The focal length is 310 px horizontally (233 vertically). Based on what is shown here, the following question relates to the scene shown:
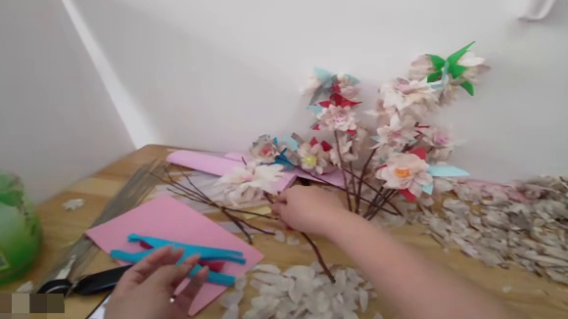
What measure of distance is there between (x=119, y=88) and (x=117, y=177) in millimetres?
236

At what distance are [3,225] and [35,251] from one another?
0.08m

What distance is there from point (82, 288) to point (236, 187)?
0.663ft

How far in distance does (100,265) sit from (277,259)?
0.676 feet

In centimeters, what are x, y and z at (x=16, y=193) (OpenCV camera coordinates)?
(-28.1, 4.2, 38.0)

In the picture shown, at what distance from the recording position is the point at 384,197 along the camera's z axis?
0.47 m

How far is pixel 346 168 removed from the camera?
0.52m

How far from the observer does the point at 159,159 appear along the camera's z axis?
2.132ft

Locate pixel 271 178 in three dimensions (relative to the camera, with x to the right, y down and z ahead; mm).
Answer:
(-14, 30, 423)

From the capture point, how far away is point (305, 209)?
0.35 m

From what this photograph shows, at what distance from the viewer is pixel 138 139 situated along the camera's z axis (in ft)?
2.28

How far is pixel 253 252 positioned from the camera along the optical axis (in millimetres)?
450

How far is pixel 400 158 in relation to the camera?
42.0 cm

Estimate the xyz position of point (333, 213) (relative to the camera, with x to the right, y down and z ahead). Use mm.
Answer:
(52, 70, 336)

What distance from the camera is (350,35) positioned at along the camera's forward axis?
4.042ft

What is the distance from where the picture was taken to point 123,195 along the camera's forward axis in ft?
1.80
